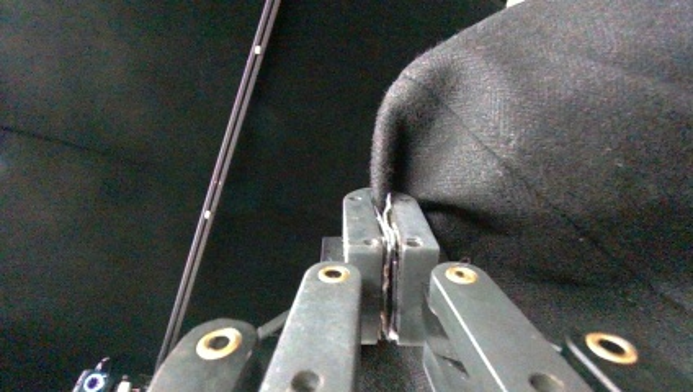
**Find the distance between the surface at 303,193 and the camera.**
1146mm

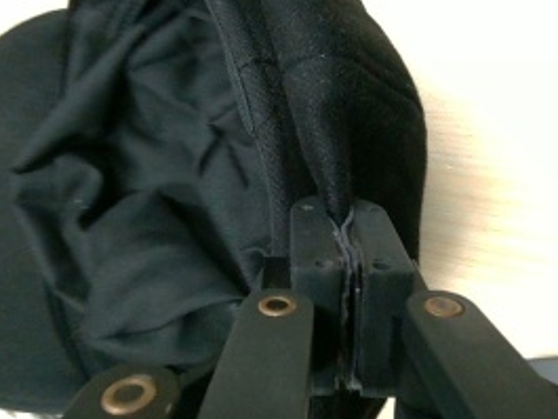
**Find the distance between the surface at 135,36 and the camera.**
236mm

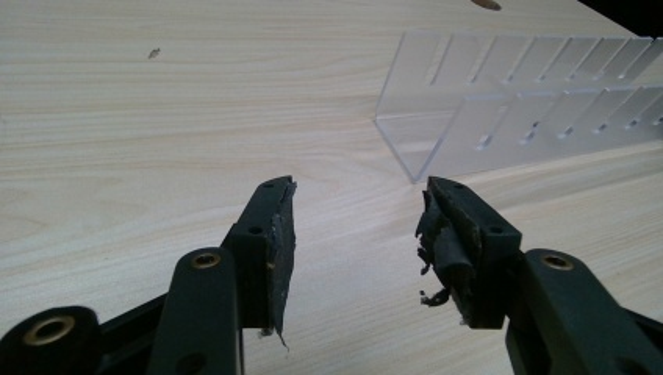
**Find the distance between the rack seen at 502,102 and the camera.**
184mm

